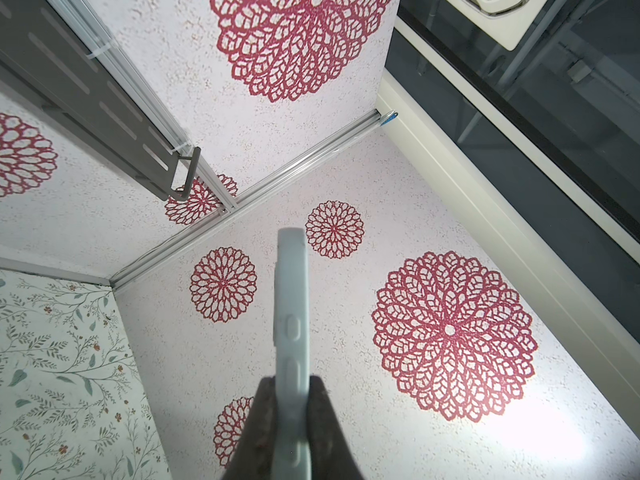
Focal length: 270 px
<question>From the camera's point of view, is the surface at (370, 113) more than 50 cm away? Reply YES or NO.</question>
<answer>YES</answer>
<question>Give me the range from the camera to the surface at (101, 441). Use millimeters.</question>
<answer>Approx. 474 mm</answer>
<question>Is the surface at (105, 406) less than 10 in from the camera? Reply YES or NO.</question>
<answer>NO</answer>
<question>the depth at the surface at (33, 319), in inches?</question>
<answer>Approx. 18.0 in</answer>
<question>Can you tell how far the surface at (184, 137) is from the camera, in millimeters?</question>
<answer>Approx. 492 mm</answer>
